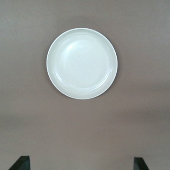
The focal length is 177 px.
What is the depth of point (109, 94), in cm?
54.1
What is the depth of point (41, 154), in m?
0.593
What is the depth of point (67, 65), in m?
0.512
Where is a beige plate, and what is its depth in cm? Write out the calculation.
Position in the image: (82, 63)
Opposite edges: (56, 38), (107, 89)
Size in pixels = √((107 - 56)² + (89 - 38)²) = 72 px
Real size ≈ 19.9 cm
Distance from the camera = focal length × real size / size in pixels = 177 × 19.9 / 72 = 48.9 cm
